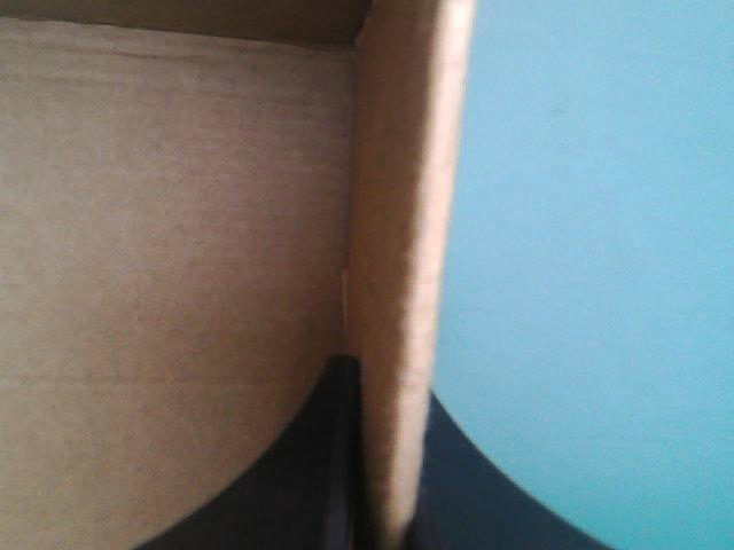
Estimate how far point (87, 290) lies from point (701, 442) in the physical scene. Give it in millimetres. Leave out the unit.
200
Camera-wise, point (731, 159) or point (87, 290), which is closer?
point (87, 290)
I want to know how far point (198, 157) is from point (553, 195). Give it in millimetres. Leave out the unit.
107
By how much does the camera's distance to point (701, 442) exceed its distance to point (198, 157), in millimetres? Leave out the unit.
46
